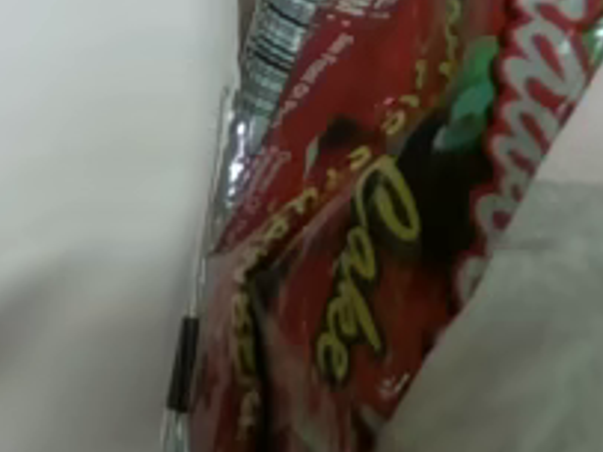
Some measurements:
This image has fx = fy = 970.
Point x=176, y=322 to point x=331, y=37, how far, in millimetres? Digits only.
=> 36
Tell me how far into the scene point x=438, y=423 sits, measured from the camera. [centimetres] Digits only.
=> 10.6
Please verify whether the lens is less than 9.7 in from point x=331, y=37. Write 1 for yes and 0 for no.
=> 1
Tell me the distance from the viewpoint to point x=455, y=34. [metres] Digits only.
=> 0.092
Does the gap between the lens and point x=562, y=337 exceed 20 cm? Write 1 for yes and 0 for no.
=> 0
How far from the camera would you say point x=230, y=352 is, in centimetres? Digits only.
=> 9.6
